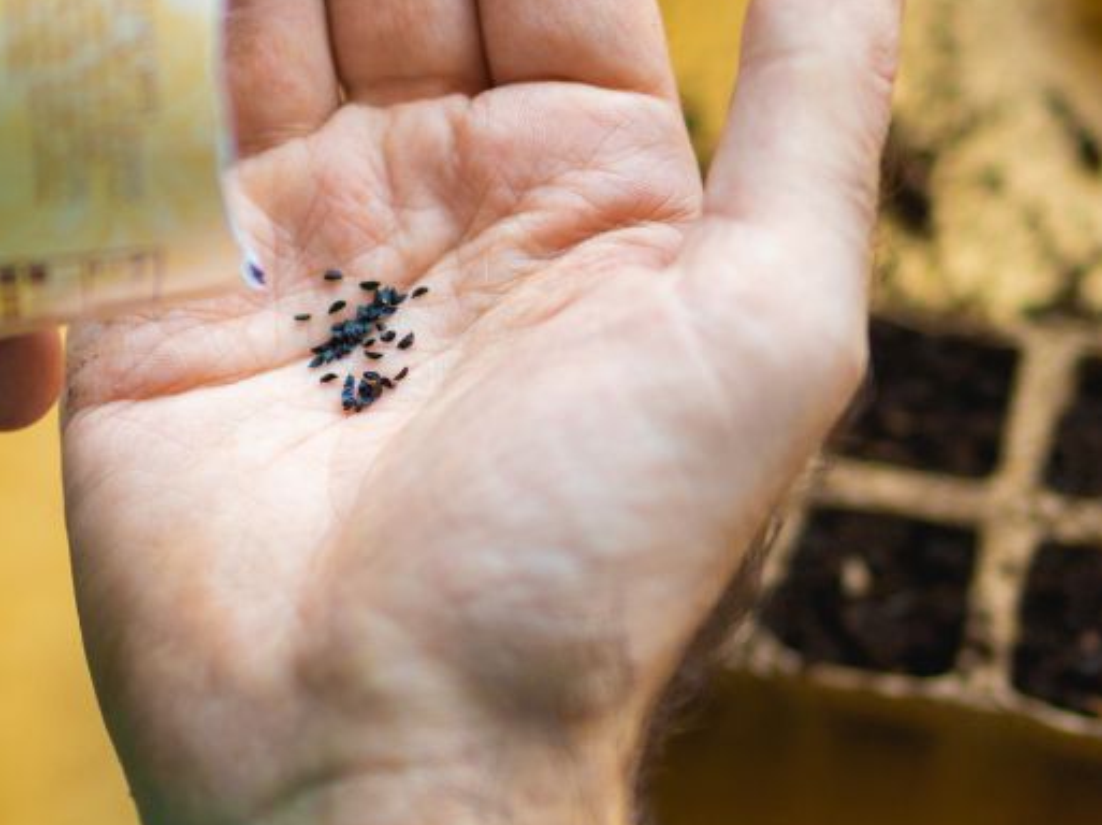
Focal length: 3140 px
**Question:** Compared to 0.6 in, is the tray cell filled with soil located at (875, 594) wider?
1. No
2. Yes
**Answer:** 2

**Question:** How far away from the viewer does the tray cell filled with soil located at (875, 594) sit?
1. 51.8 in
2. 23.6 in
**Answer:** 2

